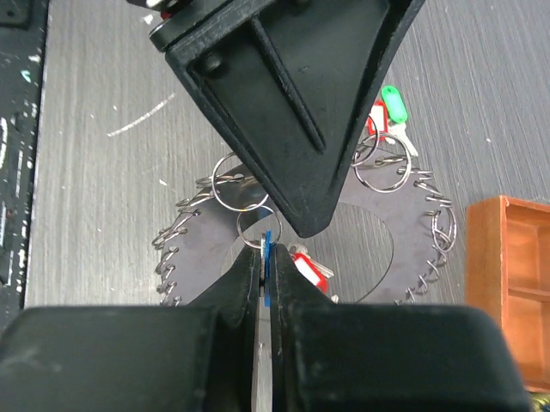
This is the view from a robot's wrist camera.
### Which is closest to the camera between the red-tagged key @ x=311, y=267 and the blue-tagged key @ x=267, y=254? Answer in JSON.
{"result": "blue-tagged key"}

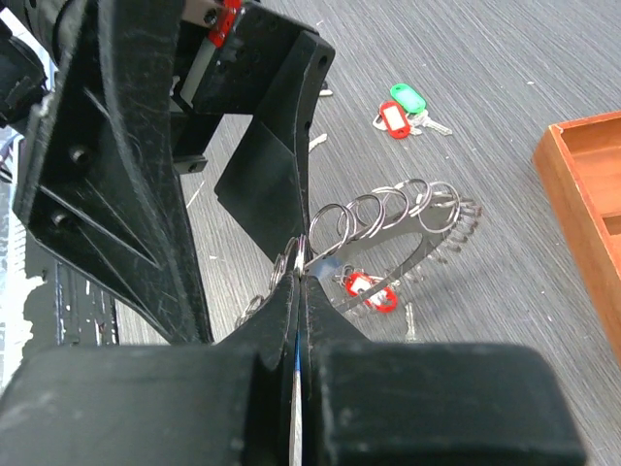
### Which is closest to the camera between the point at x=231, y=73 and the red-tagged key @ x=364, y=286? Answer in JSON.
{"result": "point at x=231, y=73"}

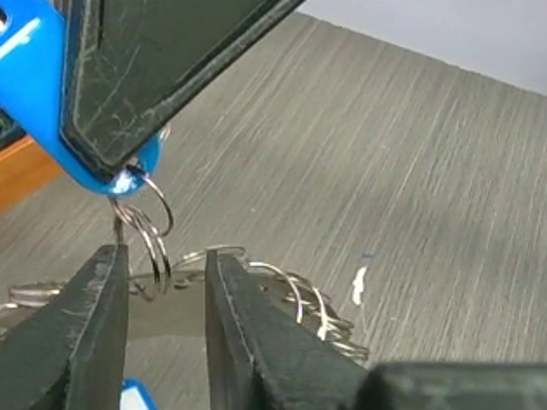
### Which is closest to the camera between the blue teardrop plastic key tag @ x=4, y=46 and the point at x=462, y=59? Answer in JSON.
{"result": "blue teardrop plastic key tag @ x=4, y=46"}

